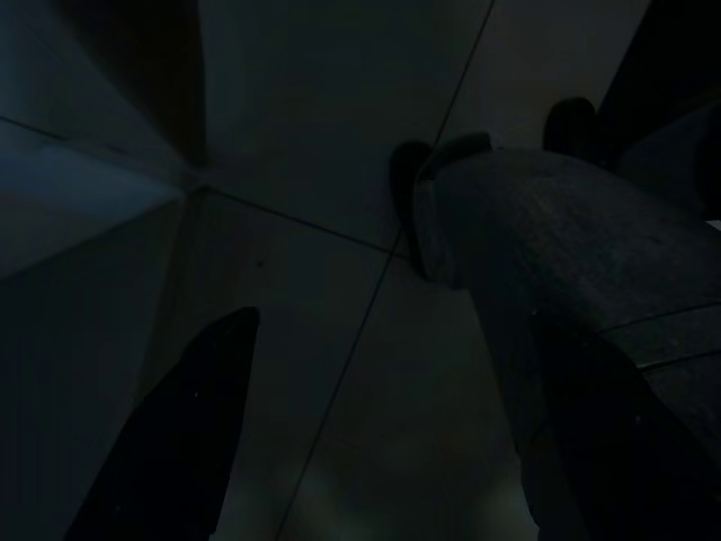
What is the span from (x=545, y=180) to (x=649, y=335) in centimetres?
9.5

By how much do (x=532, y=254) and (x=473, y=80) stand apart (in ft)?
1.546

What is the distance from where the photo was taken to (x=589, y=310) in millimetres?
118

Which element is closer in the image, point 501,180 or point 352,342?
point 501,180

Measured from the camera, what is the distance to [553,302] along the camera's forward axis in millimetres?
128

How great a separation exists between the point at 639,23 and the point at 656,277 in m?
0.584

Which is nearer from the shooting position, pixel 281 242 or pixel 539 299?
pixel 539 299

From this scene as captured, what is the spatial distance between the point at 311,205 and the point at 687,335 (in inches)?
20.23

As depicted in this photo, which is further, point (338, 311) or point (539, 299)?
point (338, 311)

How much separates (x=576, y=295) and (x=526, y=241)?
3.6 cm

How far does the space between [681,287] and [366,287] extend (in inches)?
20.30

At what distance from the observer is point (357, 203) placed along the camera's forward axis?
59.2 centimetres

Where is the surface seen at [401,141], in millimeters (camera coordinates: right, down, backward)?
(52, -162, -572)

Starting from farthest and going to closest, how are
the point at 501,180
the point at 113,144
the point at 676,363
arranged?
the point at 113,144 > the point at 501,180 > the point at 676,363

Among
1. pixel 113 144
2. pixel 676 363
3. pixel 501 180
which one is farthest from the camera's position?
pixel 113 144

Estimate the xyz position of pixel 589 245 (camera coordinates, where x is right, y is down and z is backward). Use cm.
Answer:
(7.2, -0.7, -14.1)

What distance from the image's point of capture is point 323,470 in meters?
0.688

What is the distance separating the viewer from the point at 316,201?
587mm

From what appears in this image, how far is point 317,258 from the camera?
608mm

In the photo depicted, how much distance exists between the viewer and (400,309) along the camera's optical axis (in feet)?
2.056

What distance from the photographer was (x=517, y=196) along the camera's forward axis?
0.182 meters

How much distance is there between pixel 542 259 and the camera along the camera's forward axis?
0.479ft

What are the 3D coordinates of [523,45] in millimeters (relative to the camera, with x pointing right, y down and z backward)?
(199, -273, -547)
